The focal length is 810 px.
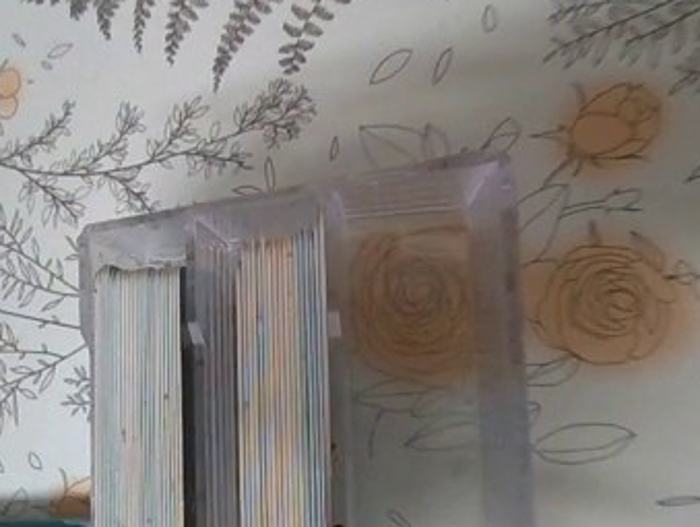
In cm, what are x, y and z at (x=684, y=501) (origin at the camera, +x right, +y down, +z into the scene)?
(6.9, 4.9, 16.8)

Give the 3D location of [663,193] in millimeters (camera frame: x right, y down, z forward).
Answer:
(67, -15, 176)

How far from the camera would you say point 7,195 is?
248 mm

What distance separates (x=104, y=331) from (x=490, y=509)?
0.094 metres

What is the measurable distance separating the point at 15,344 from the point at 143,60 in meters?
0.094

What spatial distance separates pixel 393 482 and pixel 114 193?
0.114 m

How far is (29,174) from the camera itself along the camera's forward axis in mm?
245

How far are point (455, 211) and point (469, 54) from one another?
3.8cm

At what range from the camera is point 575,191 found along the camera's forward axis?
183 millimetres

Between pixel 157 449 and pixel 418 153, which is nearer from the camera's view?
pixel 157 449

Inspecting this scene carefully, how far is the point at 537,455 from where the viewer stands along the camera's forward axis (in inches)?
7.10

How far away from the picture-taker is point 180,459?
5.97 inches

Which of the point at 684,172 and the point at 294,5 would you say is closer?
the point at 684,172

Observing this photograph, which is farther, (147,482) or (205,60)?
(205,60)

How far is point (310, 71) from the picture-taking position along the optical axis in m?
0.212

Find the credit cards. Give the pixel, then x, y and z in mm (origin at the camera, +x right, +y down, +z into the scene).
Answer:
(281, 395), at (-12, 24, 146)

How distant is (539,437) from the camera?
181 millimetres

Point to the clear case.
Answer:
[426, 311]

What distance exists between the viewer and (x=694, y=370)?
17.0cm
